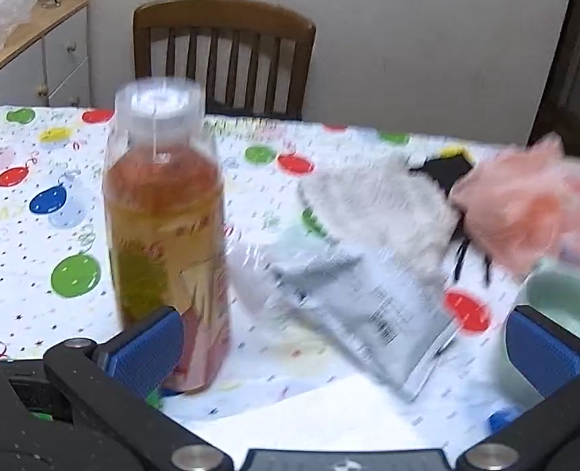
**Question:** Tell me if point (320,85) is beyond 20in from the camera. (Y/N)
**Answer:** Y

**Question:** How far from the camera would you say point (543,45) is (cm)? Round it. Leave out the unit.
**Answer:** 122

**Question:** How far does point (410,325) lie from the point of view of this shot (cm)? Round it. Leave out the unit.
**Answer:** 33

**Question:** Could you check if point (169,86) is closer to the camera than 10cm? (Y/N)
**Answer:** N

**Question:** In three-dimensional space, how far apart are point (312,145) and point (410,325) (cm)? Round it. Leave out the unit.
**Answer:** 32

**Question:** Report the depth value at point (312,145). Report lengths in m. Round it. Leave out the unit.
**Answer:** 0.60

